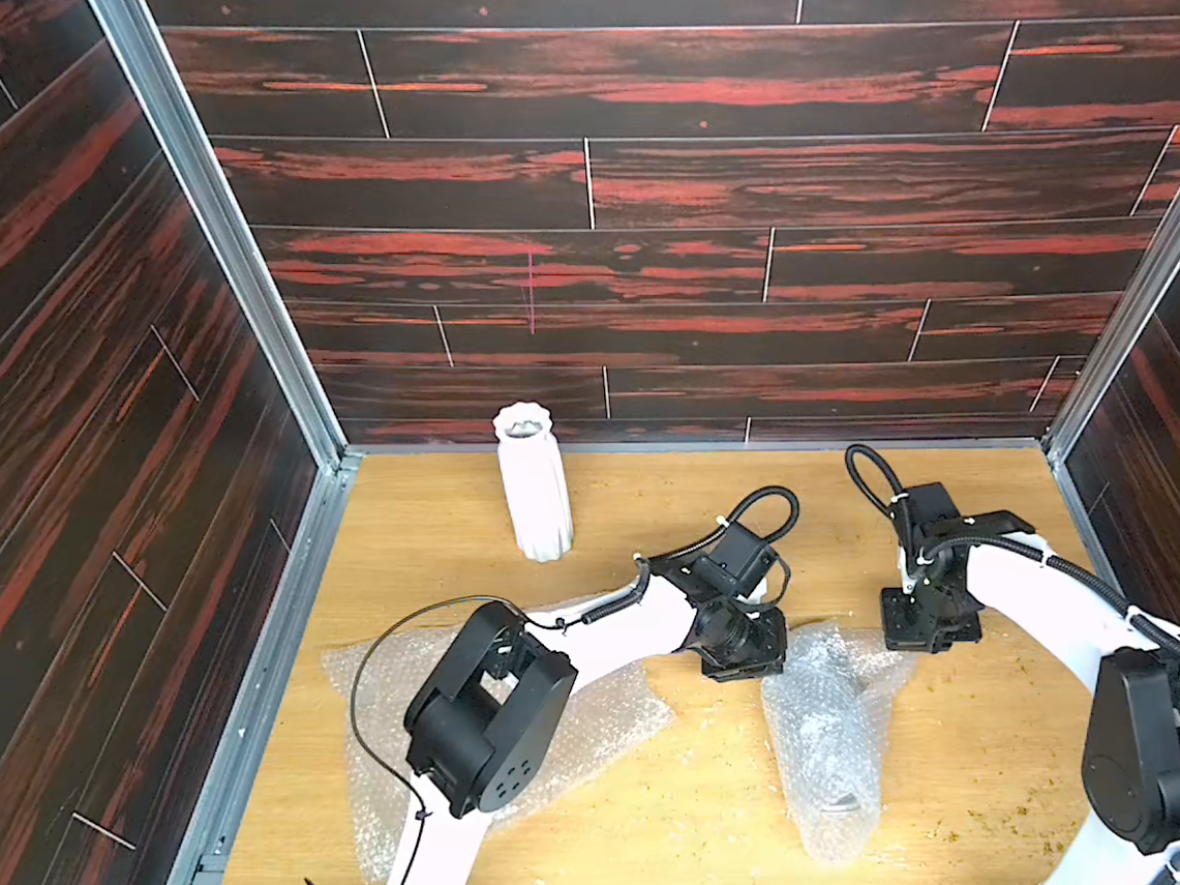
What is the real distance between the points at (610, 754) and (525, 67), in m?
0.756
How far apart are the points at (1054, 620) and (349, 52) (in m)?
0.878
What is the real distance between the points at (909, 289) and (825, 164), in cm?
22.1
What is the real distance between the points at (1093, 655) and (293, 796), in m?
0.833
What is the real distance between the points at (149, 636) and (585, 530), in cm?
54.4
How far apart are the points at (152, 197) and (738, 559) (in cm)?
75.9
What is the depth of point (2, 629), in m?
0.636
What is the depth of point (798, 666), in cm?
89.3
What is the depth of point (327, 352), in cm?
110.6
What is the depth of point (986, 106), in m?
0.845
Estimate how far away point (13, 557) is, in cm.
65.2
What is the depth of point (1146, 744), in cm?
47.7
